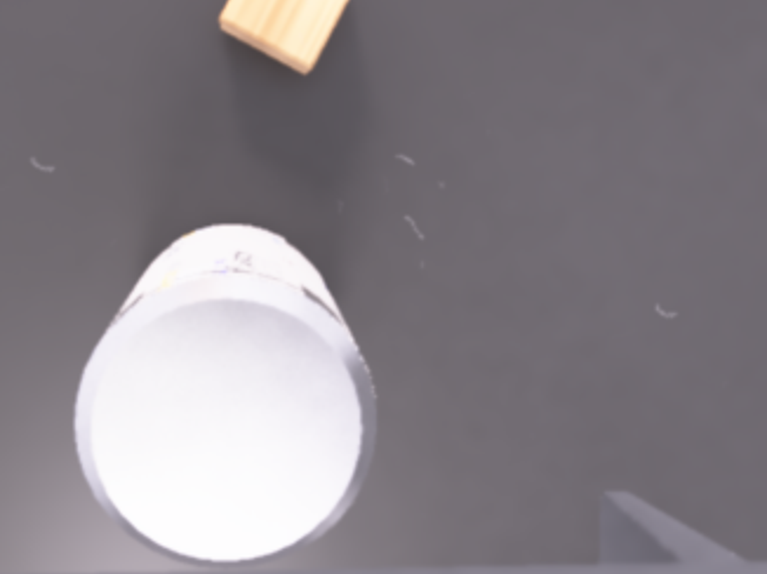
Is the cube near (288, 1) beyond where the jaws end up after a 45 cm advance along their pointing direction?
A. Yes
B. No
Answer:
B
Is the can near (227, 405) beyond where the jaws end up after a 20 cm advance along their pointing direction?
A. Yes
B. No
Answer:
B
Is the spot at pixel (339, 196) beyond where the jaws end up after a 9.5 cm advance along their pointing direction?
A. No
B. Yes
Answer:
B
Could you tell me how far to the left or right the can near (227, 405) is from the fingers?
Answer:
Left 0.014 m
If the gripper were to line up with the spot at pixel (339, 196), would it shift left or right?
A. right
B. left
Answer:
A
